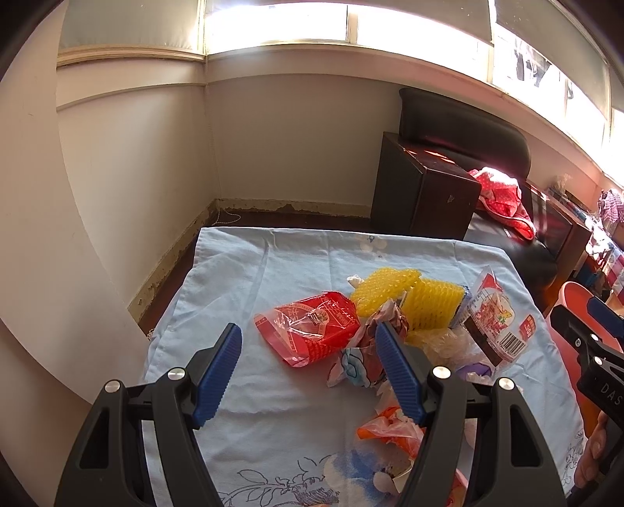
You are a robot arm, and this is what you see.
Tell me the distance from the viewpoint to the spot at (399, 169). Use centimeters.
The spot at (399, 169) sits about 75.9 centimeters away.
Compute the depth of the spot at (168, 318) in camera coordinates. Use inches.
About 8.8 inches from the camera.
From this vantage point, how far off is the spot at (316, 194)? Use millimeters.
The camera is 1358 millimeters from the spot at (316, 194).
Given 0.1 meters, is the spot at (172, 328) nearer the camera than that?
No
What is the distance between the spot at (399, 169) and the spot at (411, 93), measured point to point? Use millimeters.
The distance is about 499 millimeters.
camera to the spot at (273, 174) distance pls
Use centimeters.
128.4 centimeters, roughly.
